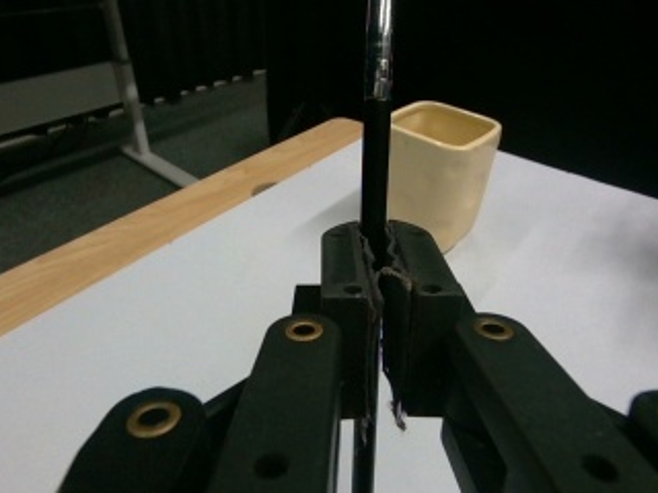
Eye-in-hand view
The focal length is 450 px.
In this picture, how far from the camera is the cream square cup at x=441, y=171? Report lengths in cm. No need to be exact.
35 centimeters

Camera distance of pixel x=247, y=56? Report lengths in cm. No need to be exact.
261 centimeters

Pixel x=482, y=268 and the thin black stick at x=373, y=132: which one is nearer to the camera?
The thin black stick at x=373, y=132

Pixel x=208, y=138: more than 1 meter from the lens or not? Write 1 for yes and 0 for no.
1

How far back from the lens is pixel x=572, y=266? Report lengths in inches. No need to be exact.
16 inches

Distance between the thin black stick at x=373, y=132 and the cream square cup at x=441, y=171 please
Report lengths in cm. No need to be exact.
26 centimeters

